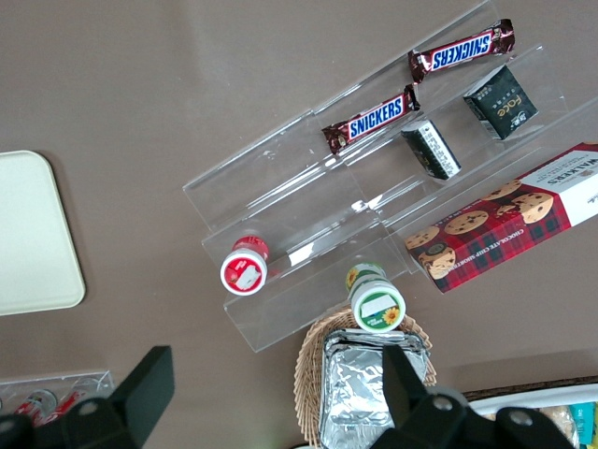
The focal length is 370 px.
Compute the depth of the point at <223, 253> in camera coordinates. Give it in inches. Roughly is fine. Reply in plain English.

The distance from the camera to the point at <223, 253> is 21 inches.

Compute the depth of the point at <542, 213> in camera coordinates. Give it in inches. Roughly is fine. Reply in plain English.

The distance from the camera to the point at <542, 213> is 14 inches.

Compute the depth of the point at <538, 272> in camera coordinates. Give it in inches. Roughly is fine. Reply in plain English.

The distance from the camera to the point at <538, 272> is 24 inches.

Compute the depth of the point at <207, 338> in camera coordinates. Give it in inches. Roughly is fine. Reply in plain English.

The distance from the camera to the point at <207, 338> is 25 inches.

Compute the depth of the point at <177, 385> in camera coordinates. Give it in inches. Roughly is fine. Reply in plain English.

The distance from the camera to the point at <177, 385> is 26 inches.

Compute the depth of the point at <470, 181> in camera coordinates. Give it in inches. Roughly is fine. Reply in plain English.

The distance from the camera to the point at <470, 181> is 22 inches.

